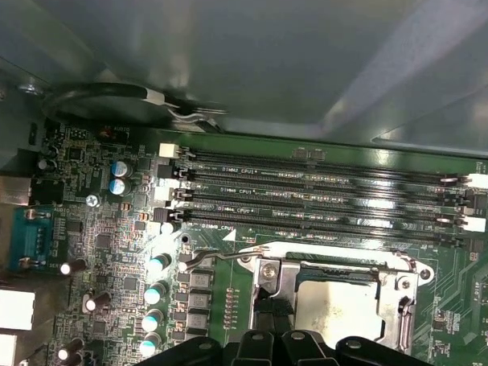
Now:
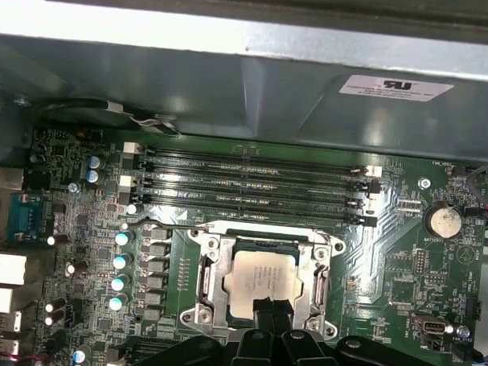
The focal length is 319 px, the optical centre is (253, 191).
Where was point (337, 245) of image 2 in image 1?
[422, 272]
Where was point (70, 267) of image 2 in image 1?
[89, 303]
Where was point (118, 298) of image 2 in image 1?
[150, 341]
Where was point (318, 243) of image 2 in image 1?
[401, 270]
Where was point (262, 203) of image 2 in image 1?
[330, 221]
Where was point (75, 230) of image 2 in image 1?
[94, 254]
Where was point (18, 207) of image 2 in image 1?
[23, 225]
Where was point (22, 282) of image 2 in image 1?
[29, 327]
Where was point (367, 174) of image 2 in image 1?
[468, 184]
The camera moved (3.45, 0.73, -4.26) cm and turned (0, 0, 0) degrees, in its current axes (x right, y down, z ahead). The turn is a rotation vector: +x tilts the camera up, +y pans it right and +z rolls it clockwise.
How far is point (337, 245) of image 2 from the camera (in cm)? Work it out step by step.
In image 1: (422, 272)
Lens distortion: small
Corrected for the turn = (422, 272) rotated by (0, 0, 0) degrees = (422, 272)
Parallax in x = 422 - 337 = 85 px
Pixels from centre = 422 - 253 = 169 px
Depth = (focal length · move right - pixels from centre · move ahead) / parallax = (319 · 3.45 - 169 · (-4.26)) / 85 = (1100.55 - (-719.94)) / 85 = 1820.49 / 85 = 21.4 cm
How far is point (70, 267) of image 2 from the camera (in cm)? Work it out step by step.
In image 1: (89, 303)
Lens distortion: small
Corrected for the turn = (89, 303) rotated by (0, 0, 0) degrees = (89, 303)
Parallax in y = 303 - 267 = 36 px
Pixels from centre = 303 - 191 = 112 px
Depth = (focal length · move down - pixels from centre · move ahead) / parallax = (319 · 0.73 - 112 · (-4.26)) / 36 = (232.87 - (-477.12)) / 36 = 709.99 / 36 = 19.7 cm
